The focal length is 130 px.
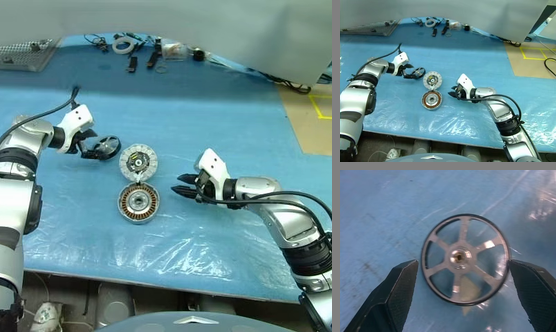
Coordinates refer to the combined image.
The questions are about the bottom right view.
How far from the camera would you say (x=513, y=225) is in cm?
15.4

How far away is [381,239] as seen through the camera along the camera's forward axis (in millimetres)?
171

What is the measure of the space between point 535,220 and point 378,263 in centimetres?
19.3

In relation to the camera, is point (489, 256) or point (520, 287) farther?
point (489, 256)

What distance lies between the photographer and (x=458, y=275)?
11.8 centimetres

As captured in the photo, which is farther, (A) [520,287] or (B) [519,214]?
(B) [519,214]

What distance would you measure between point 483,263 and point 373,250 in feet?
0.445

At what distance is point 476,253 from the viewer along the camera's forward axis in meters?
0.117

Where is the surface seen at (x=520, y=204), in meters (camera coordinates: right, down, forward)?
(0.089, -0.058, 0.161)

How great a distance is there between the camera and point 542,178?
16.8 centimetres

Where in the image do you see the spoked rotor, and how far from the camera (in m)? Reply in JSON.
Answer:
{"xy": [463, 256], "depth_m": 0.118}

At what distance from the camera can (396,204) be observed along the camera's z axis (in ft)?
0.604

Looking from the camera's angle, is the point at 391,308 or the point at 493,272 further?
the point at 493,272

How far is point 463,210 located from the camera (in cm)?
16.7

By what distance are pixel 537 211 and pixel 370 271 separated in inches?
8.36

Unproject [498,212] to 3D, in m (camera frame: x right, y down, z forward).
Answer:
(0.061, -0.048, 0.161)

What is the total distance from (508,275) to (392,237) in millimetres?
144

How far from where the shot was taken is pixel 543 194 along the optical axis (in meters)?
0.162
